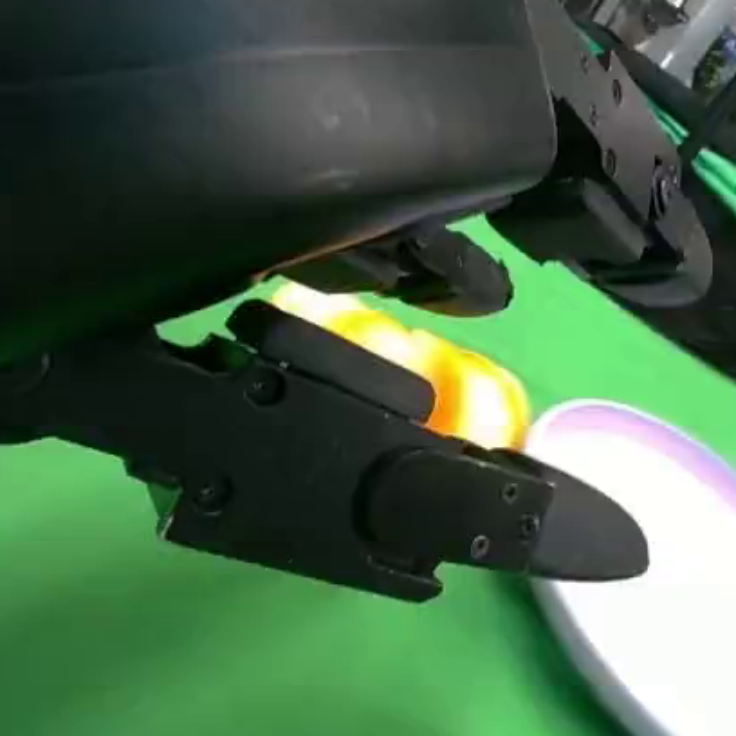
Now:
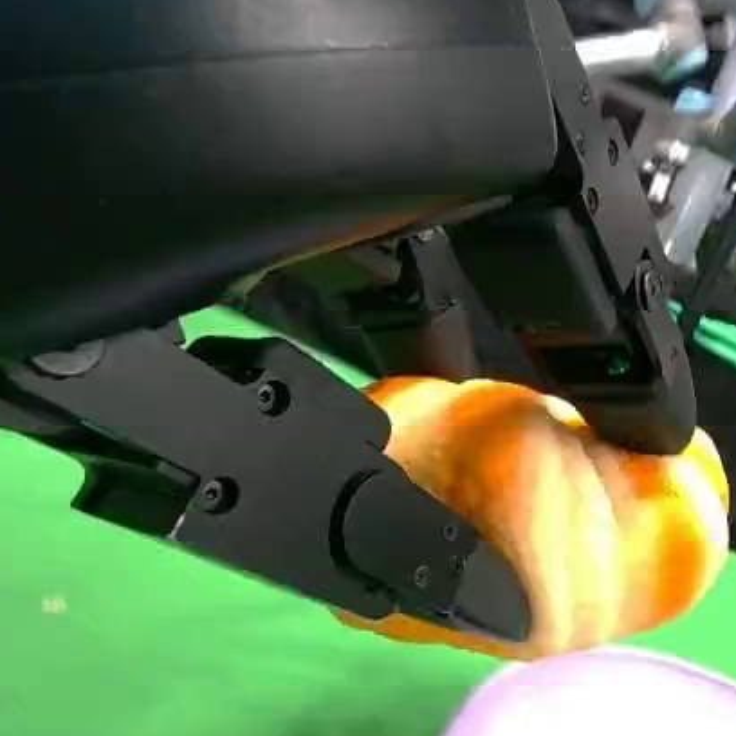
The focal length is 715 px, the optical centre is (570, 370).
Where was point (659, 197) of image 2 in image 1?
[676, 2]
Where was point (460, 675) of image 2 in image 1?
hidden
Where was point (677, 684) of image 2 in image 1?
[666, 444]
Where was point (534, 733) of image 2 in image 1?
[571, 455]
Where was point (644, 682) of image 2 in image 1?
[645, 438]
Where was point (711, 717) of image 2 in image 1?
[685, 471]
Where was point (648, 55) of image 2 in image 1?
out of view
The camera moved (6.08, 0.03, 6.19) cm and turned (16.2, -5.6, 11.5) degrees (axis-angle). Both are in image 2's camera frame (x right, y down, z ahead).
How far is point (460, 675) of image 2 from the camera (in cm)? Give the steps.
Match in image 1: hidden, so can't triangulate
Depth ≈ 26.8 cm
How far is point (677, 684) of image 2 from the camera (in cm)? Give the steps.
Match in image 1: (666, 444)
Lens distortion: small
Corrected for the turn = (666, 444) rotated by (-16.2, 5.6, -11.5) degrees = (783, 632)
Shift in x = 783 − 677 = 106 px
Pixels from centre = 783 − 570 = 213 px
Depth = (focal length × move right − pixels from centre × move ahead) ÷ shift = (715 × 6.08 − 213 × 6.19) ÷ 106 = (4347.2 − 1318.47) ÷ 106 = 3028.73 ÷ 106 = 28.6 cm
